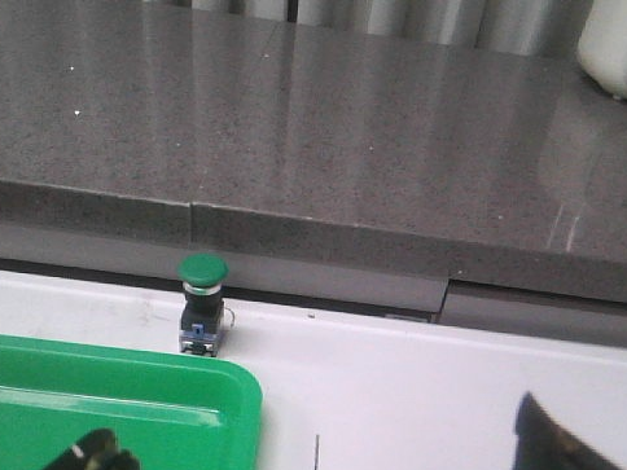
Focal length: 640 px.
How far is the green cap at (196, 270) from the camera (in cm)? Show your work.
Physical size ≈ 3.7 cm
Opposite edges: (178, 270), (227, 270)
Apparent size = 227 − 178 = 49 px
Distance from the camera = focal length × physical size ÷ apparent size = 640 × 3.7 ÷ 49 = 48.3 cm
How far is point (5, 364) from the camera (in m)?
0.456
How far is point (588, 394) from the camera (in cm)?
52.6
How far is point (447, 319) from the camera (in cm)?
58.6
